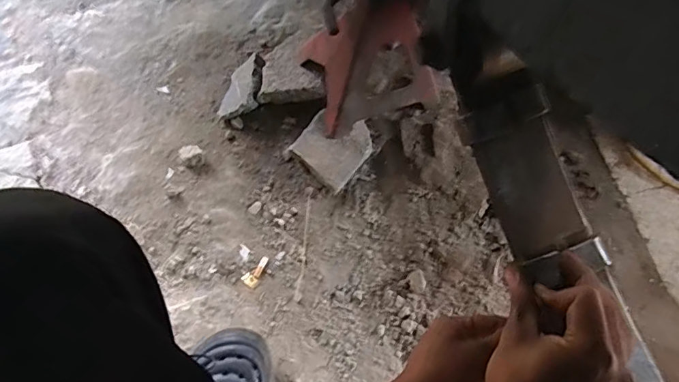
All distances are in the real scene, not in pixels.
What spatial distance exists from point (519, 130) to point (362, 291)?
34.7 centimetres

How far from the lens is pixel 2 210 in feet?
0.839

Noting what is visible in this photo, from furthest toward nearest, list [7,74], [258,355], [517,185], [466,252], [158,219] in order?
[7,74] → [158,219] → [466,252] → [258,355] → [517,185]

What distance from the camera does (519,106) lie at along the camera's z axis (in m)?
0.397

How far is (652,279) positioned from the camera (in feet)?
2.136

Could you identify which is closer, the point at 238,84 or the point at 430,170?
the point at 430,170

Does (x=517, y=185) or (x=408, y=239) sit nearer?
(x=517, y=185)

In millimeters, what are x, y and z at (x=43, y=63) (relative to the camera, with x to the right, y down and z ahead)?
(-504, -218, 831)

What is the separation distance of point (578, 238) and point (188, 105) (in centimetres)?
62.1

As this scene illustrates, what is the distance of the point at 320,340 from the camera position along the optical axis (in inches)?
25.54

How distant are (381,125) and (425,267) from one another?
0.227m

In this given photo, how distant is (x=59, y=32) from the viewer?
850 millimetres

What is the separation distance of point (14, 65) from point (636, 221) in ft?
3.300

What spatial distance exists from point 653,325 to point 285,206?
0.522 metres

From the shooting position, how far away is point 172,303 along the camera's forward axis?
69.0 centimetres

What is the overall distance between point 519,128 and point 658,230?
1.343 ft

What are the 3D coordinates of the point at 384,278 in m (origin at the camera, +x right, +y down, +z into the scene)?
(0.062, 0.120, 0.669)

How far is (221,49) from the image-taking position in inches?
32.77

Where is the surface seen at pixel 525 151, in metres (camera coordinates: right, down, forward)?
(0.154, -0.033, 0.403)

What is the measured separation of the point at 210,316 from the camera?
0.670 meters

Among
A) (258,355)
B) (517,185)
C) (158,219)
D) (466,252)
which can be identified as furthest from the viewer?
(158,219)

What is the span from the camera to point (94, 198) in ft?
2.425

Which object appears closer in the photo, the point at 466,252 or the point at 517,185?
the point at 517,185
